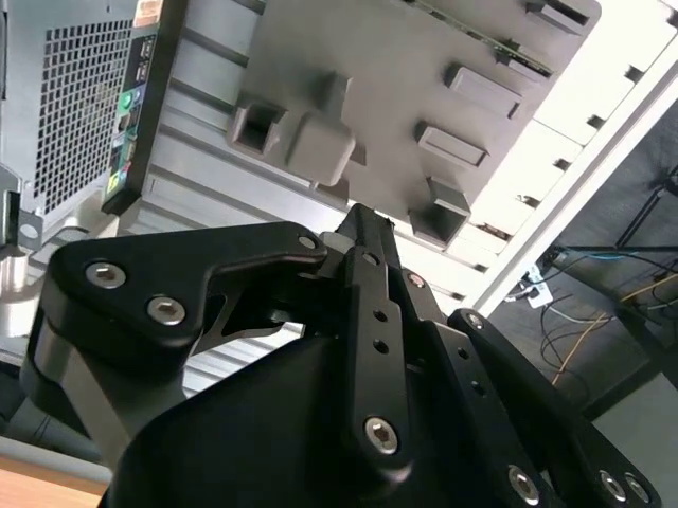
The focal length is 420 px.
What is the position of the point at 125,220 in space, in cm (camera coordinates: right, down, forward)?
(-17.9, -2.5, 35.2)

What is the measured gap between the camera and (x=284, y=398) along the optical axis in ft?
0.24

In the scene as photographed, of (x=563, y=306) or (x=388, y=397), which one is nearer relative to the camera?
(x=388, y=397)

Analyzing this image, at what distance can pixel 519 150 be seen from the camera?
34.9cm

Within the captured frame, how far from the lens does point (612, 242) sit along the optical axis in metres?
1.33

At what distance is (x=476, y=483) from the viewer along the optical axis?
0.07 m

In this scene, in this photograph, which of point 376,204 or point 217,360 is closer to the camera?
point 376,204

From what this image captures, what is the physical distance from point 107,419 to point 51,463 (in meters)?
1.06

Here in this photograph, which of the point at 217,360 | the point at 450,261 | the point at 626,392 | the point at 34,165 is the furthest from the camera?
the point at 626,392

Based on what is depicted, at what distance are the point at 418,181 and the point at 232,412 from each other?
31.9 cm

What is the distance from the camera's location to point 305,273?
11.6cm

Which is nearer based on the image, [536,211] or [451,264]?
[536,211]

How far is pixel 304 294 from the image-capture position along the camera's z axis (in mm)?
116

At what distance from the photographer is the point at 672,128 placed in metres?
1.14

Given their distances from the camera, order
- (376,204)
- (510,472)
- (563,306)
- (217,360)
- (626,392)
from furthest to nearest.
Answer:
(626,392) > (563,306) > (217,360) > (376,204) > (510,472)

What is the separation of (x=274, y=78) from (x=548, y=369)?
1663 mm

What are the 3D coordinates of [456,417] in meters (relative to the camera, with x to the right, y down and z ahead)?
(0.023, 0.032, 0.080)

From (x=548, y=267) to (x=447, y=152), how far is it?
117.6 cm

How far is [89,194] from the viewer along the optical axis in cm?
29.7

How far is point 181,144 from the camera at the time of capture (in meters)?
0.36

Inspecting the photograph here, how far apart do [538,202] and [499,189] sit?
0.04 m

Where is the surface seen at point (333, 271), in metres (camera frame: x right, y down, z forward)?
(-0.001, 0.006, 0.123)

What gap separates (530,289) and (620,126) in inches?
45.75
